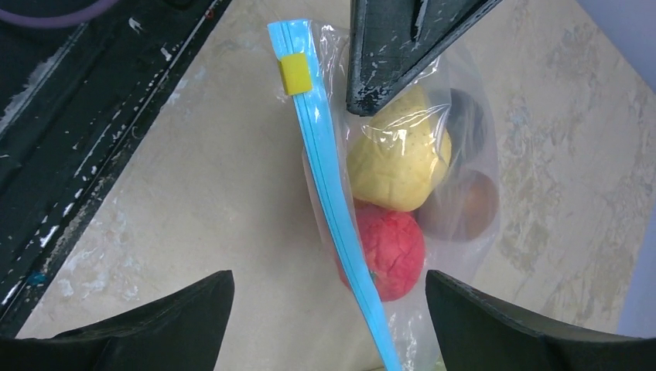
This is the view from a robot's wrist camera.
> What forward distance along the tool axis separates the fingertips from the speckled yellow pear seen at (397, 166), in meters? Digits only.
0.069
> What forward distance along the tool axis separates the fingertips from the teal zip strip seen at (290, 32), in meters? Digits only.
0.042
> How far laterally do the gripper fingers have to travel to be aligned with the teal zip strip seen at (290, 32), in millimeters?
left: 13
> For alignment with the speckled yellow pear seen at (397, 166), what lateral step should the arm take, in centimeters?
right: 4.0
